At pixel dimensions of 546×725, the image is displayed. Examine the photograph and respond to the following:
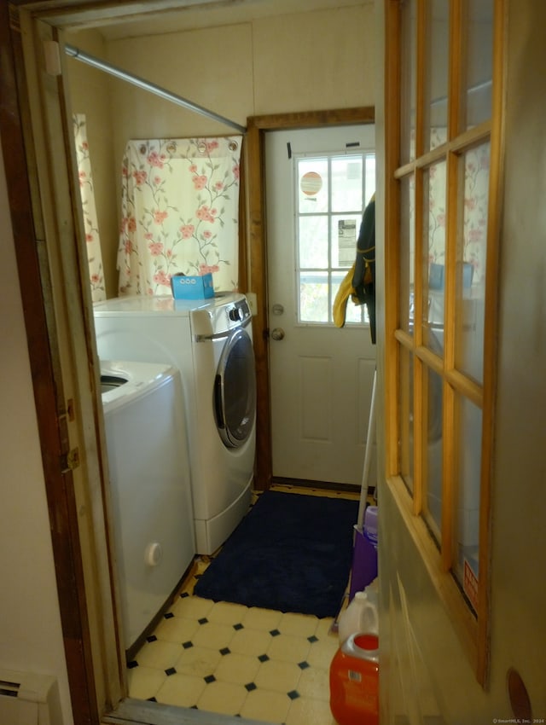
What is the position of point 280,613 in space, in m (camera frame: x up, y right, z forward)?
(-0.99, 0.03, 2.24)

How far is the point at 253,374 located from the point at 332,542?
0.92 metres

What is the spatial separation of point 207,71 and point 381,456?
2.47 metres

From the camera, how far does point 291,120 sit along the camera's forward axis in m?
2.88

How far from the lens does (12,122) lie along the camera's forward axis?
1.28 metres

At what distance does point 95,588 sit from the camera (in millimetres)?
1591

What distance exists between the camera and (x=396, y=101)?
1046mm

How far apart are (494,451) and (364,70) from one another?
8.71 feet

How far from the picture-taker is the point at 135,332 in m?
2.45

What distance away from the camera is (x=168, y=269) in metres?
3.15

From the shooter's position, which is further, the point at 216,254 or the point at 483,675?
the point at 216,254

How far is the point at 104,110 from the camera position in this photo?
3.07 m

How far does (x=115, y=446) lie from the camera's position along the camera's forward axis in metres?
1.85

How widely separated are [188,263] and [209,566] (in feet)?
5.18

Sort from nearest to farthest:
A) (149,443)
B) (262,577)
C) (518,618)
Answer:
(518,618)
(149,443)
(262,577)

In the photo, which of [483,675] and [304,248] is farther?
[304,248]

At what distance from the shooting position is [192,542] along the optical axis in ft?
8.32

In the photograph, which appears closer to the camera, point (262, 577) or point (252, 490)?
point (262, 577)

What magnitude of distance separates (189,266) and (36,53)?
1.85 m

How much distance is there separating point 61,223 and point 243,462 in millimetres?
1731

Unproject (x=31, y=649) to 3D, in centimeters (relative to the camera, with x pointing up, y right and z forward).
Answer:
(-82, -69, 163)

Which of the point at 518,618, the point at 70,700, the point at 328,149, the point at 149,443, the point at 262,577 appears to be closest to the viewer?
the point at 518,618

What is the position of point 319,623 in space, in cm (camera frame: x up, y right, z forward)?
(-100, 18, 218)
